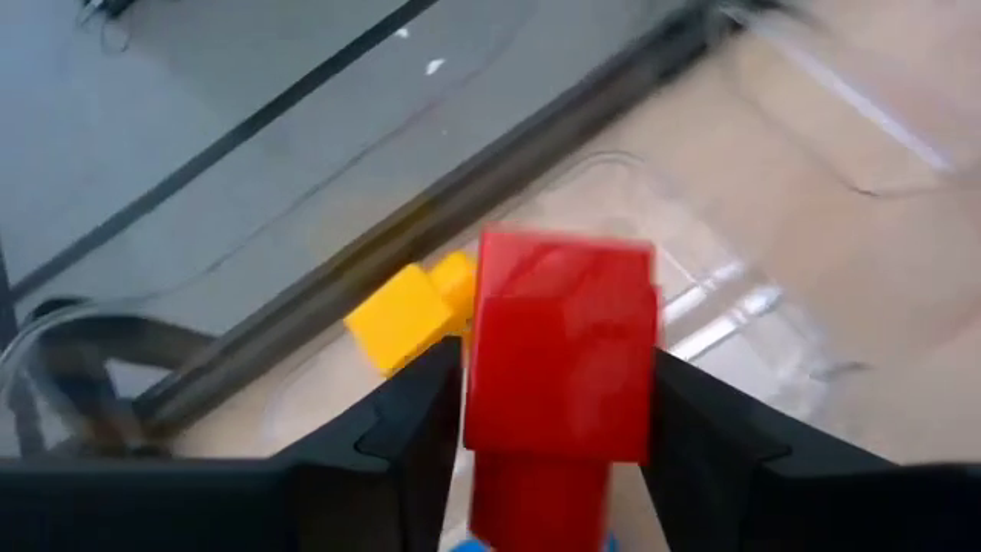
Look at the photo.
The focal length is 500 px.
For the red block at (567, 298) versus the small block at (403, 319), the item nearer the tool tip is the red block.
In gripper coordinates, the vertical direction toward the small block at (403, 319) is down.
